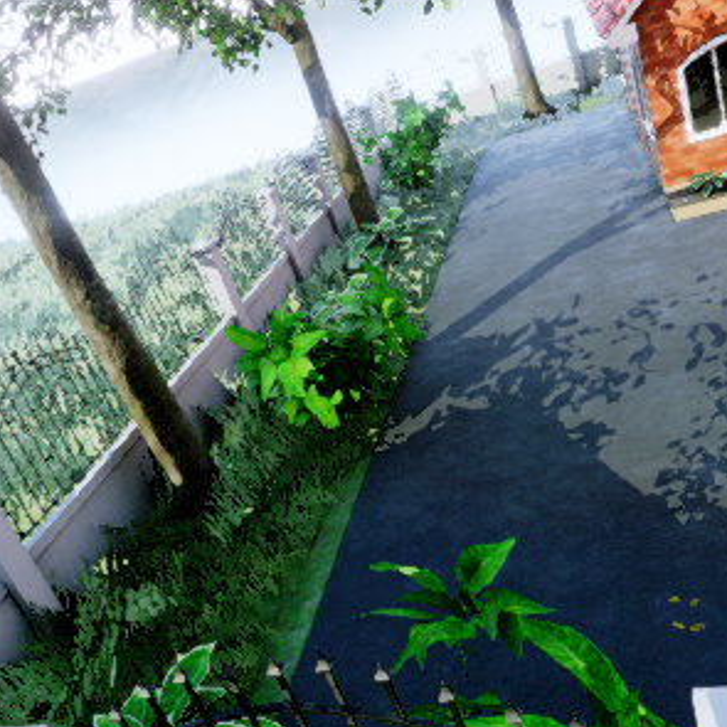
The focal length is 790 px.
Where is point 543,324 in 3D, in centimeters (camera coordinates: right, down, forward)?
(273, -60, 1209)

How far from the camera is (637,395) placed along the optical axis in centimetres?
941

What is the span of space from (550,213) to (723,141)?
3749mm

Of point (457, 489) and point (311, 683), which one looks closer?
point (311, 683)

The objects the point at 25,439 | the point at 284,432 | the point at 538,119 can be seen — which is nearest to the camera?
the point at 284,432

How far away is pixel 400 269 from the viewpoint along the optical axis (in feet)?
54.4

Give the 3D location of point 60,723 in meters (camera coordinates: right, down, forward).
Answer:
(-2.82, 3.34, 7.25)

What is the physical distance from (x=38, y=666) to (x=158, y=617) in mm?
1275

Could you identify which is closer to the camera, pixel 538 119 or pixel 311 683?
pixel 311 683

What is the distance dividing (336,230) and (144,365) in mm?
10861

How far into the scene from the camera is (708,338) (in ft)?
33.0

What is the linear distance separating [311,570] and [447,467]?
80.5 inches

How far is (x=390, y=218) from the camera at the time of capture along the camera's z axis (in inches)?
705

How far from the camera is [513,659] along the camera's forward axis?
648cm

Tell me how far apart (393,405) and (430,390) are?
57 cm

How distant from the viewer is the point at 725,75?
45.2 feet

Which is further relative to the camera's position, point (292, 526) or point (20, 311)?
point (20, 311)

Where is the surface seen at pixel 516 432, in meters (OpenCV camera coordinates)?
(1.84, 0.84, 9.57)

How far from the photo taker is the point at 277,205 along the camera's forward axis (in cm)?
1623

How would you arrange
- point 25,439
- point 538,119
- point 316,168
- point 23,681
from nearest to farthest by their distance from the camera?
point 23,681 < point 25,439 < point 316,168 < point 538,119

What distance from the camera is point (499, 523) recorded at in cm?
812

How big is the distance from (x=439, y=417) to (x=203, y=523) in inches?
133

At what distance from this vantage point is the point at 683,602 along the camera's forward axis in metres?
6.42
